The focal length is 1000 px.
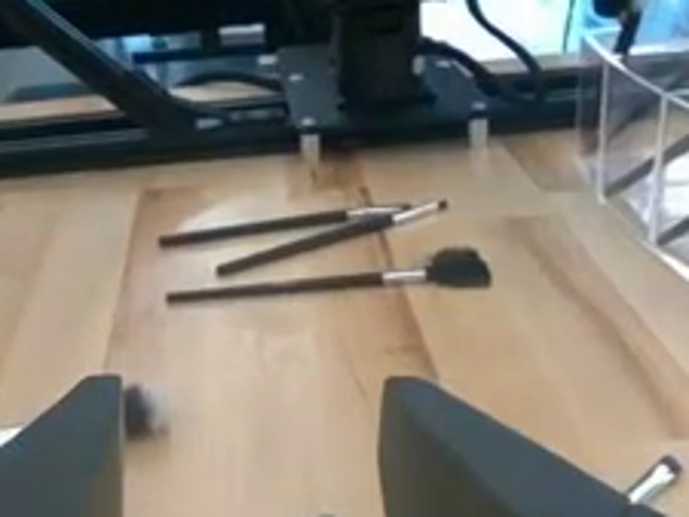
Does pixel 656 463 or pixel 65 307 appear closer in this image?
pixel 656 463

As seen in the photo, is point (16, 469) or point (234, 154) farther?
point (234, 154)

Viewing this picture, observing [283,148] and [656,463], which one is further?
[283,148]

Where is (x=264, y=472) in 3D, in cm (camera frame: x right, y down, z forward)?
(-2.9, 7.6, 35.6)

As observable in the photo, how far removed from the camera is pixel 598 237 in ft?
1.722

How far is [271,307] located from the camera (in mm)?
467

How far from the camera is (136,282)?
0.495 metres

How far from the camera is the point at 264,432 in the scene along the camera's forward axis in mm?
379

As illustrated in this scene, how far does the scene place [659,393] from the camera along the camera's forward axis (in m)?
0.400

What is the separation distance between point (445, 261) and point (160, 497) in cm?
20.8

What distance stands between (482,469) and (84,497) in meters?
0.033

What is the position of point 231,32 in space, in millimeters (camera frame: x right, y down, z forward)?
(-112, -220, 962)

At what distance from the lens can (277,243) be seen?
531mm

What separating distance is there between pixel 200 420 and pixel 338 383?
5.8cm

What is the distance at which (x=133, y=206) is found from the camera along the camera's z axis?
0.583m

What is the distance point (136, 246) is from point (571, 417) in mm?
253

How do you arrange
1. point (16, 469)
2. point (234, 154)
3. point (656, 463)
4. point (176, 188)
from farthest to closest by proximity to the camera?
point (234, 154) → point (176, 188) → point (656, 463) → point (16, 469)

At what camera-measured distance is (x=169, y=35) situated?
0.949 metres

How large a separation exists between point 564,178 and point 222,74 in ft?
0.944

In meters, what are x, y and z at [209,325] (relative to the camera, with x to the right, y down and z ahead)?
(-0.063, 0.031, 0.454)

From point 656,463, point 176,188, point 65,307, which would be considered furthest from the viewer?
point 176,188

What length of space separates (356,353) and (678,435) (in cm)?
12.5

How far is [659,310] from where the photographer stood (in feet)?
1.495
